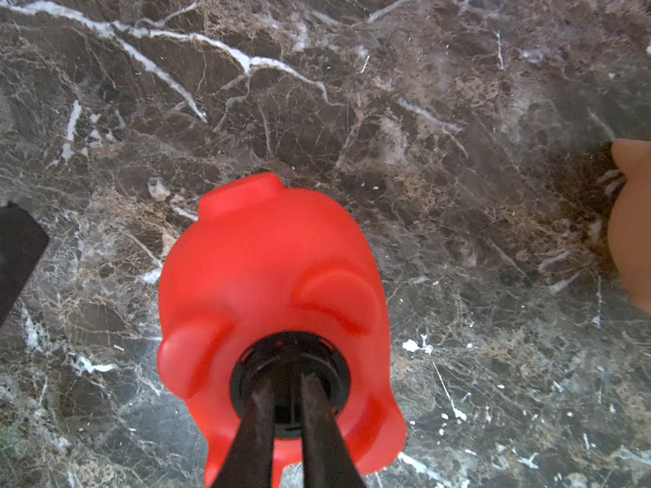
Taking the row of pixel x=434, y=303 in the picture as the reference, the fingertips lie below it.
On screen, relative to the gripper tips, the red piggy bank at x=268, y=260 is higher.
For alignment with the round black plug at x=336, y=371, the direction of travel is right.
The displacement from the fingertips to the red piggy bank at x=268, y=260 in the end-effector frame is 0.7 centimetres to the left, 3.6 centimetres up and 2.1 centimetres forward.
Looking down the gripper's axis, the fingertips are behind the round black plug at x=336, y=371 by 0.7 centimetres.
